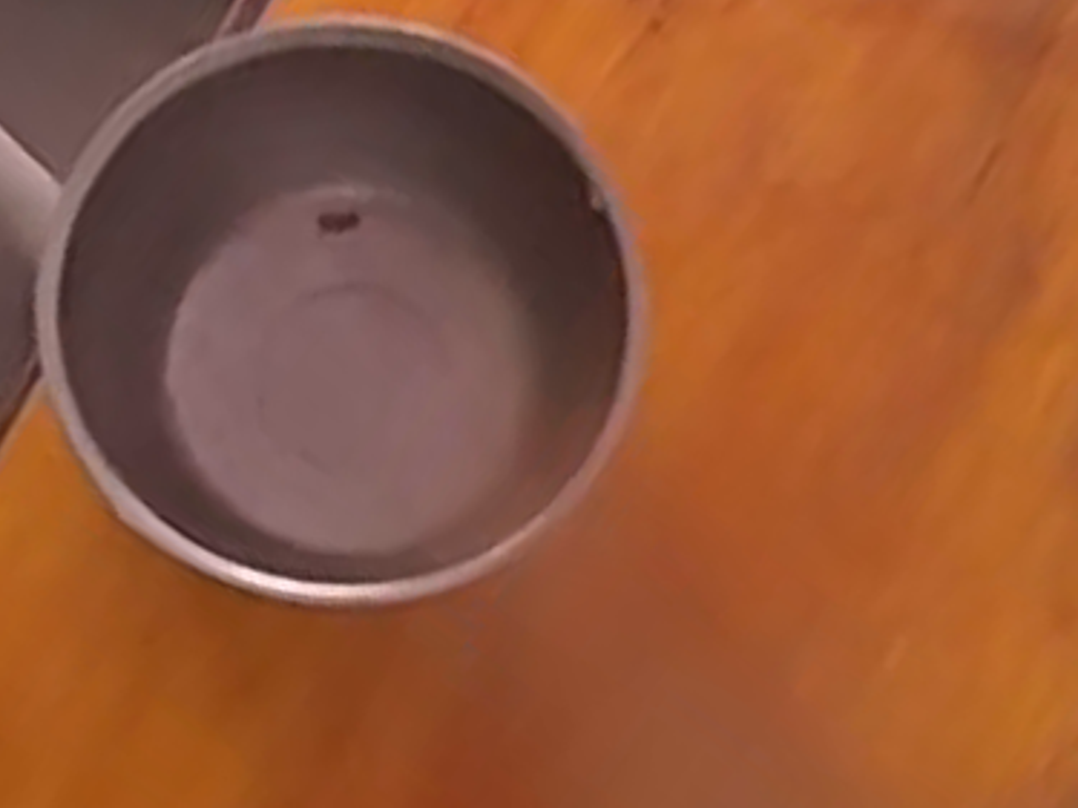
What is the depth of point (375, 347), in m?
0.522
